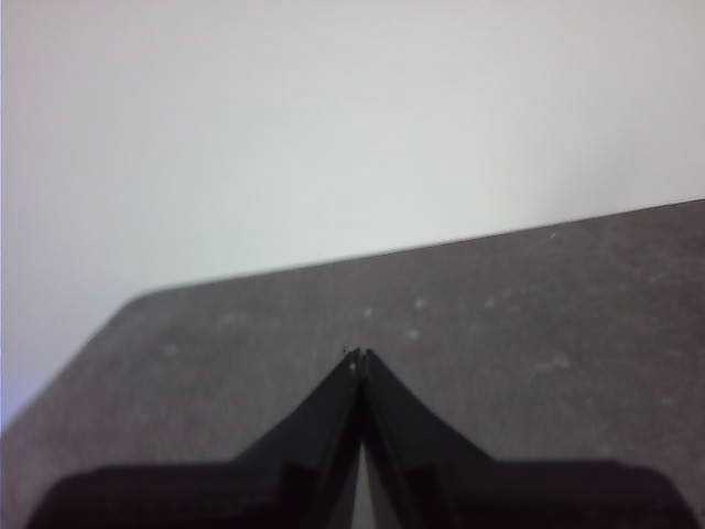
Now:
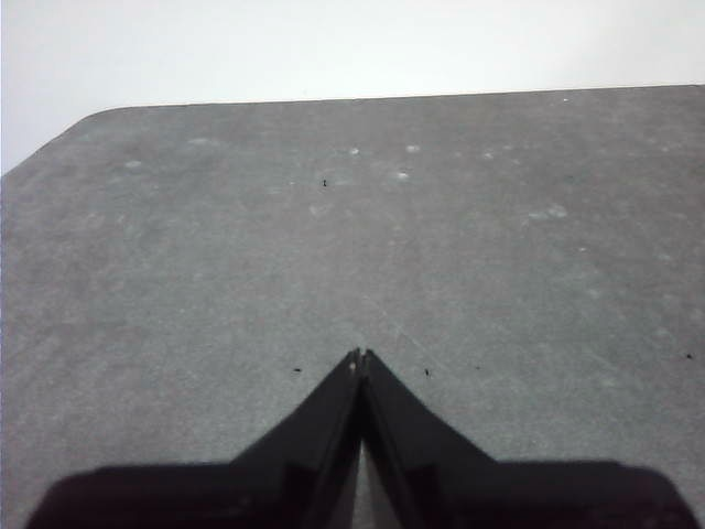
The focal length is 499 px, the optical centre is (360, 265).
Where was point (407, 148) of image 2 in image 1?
[414, 304]
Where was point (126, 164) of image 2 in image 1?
[163, 351]
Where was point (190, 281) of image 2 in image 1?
hidden
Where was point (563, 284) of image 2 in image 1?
[576, 442]
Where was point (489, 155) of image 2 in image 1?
[491, 305]
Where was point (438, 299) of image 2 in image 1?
hidden
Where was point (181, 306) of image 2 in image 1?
hidden
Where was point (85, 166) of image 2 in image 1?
[128, 358]
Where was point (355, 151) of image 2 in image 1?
[368, 312]
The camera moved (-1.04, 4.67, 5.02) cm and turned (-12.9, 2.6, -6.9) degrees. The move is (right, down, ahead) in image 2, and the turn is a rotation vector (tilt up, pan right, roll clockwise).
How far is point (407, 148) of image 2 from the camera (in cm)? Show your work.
Same point in image 1: (414, 304)
Lens distortion: small
With the camera's turn undone = (414, 304) rotated by (12.9, -2.6, 6.9) degrees = (393, 196)
Disparity in y = 196 - 148 = 48 px
Pixels from centre = 196 - 265 = -69 px
Depth = (focal length * move down - pixels from centre * move ahead) / disparity = (499 * 4.67 - (-69) * 5.02) / 48 = (2330.33 - (-346.38)) / 48 = 2676.71 / 48 = 55.8 cm
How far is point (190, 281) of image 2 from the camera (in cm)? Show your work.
Same point in image 1: hidden, so can't triangulate
Depth ~ 36.0 cm
